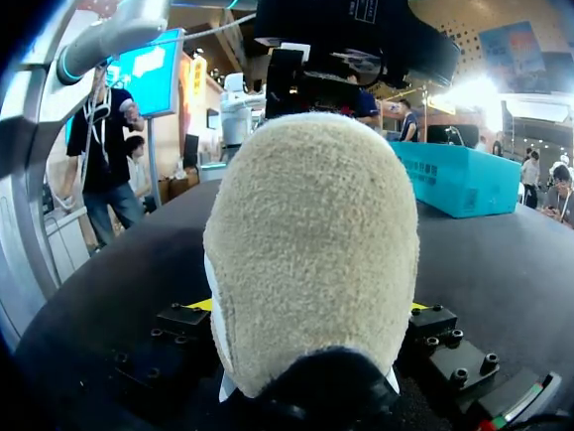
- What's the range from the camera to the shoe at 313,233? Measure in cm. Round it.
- 4 centimetres
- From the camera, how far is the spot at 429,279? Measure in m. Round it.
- 0.16 metres
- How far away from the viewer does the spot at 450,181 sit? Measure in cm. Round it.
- 31 centimetres
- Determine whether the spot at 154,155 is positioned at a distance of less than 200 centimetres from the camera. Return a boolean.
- true
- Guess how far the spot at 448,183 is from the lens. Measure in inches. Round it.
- 13 inches
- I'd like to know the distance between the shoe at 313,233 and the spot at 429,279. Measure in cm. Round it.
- 19 centimetres
